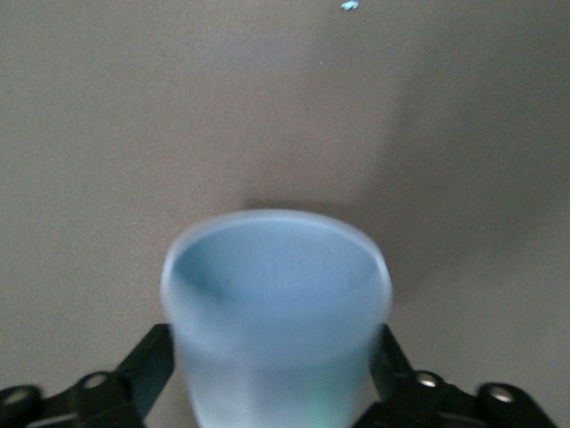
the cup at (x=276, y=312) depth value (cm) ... 15.2
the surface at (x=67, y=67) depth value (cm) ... 16.6
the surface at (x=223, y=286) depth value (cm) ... 15.3
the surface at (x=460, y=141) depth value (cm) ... 17.1
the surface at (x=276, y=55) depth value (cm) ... 16.5
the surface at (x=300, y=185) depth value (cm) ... 17.4
